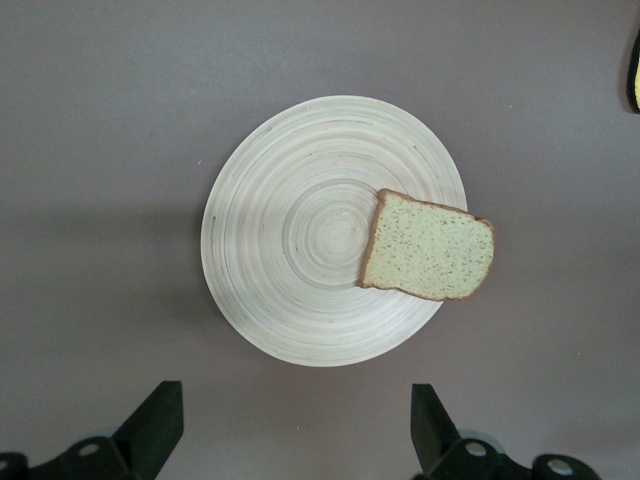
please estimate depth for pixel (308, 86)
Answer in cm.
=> About 41 centimeters.
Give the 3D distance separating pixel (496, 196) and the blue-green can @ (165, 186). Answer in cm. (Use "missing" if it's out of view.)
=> missing
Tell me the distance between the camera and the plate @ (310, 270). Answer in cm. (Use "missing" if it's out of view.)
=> 45 centimeters or so.
